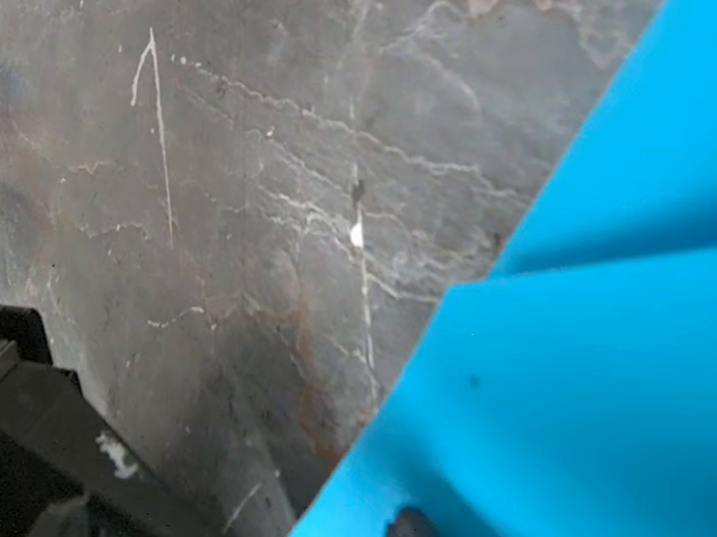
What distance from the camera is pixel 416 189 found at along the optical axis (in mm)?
125

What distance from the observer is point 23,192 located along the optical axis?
12.03 inches

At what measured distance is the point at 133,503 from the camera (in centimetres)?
13.7

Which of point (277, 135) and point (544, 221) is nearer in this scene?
point (544, 221)

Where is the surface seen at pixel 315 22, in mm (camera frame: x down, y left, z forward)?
(-50, 10, 147)

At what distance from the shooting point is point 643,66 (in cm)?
9.3

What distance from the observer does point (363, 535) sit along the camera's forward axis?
4.46 inches

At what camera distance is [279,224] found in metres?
0.15

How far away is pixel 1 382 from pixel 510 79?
0.390ft

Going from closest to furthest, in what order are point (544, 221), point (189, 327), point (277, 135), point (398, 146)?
point (544, 221)
point (398, 146)
point (277, 135)
point (189, 327)

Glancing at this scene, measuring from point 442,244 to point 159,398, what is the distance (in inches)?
4.25

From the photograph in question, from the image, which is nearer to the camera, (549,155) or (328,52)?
(549,155)

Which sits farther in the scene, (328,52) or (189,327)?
(189,327)

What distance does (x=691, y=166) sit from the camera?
0.294 ft

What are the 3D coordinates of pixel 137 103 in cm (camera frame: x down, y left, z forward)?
(-5.0, 7.3, 21.4)

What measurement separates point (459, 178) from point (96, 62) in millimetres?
181

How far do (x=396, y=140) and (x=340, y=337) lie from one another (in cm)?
3.7

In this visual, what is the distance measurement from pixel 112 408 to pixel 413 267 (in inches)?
5.19

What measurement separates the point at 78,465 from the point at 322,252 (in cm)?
6.2

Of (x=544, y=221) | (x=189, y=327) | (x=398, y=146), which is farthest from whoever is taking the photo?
(x=189, y=327)

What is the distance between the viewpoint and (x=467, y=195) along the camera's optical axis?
4.62 inches

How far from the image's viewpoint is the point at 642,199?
9.3cm

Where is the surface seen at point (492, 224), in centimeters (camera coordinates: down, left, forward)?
(-0.7, -2.0, 11.4)
